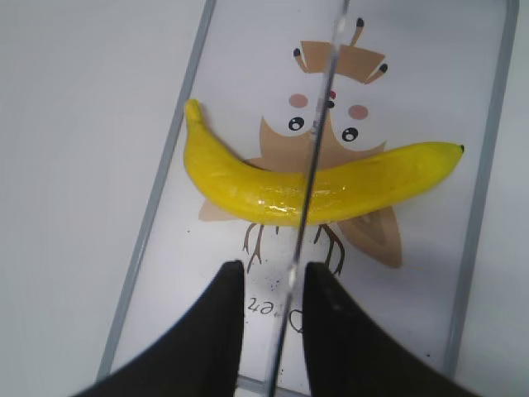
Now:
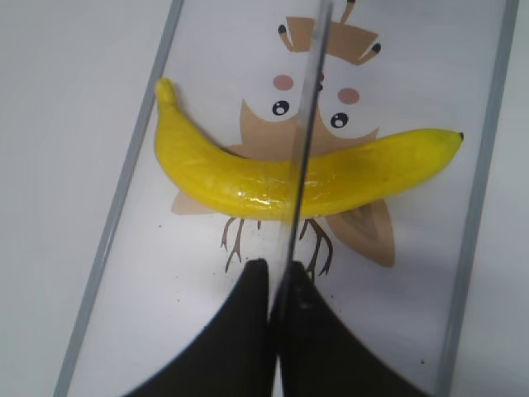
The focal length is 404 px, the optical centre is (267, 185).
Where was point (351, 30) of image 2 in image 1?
[360, 52]
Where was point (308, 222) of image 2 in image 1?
[322, 227]
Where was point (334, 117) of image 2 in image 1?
[345, 132]
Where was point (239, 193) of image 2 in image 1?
[259, 202]
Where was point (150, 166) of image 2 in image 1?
[179, 177]
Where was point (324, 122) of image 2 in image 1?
[336, 136]
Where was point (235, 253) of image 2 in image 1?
[255, 256]
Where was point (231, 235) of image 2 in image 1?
[252, 239]
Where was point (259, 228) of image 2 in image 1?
[277, 233]
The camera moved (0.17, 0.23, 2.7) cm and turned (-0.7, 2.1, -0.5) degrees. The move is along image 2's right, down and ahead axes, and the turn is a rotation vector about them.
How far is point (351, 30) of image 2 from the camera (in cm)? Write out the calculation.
In image 1: (360, 52)
Lens distortion: small
With the camera's turn undone = (360, 52) rotated by (0.7, -2.1, 0.5) degrees = (346, 48)
Shift in y = 48 - 30 = 18 px
Pixels from centre = 48 - 185 = -137 px
Depth = (focal length × move down - pixels from centre × move ahead) / shift = (404 × 0.23 - (-137) × 2.7) / 18 = (92.92 - (-369.9)) / 18 = 462.82 / 18 = 25.7 cm
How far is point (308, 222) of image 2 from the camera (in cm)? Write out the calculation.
In image 1: (322, 227)
Lens distortion: small
With the camera's turn undone = (322, 227) rotated by (0.7, -2.1, 0.5) degrees = (307, 222)
Shift in x = 307 - 308 = -1 px, too small to triangulate
Estimated depth ≈ 25.1 cm
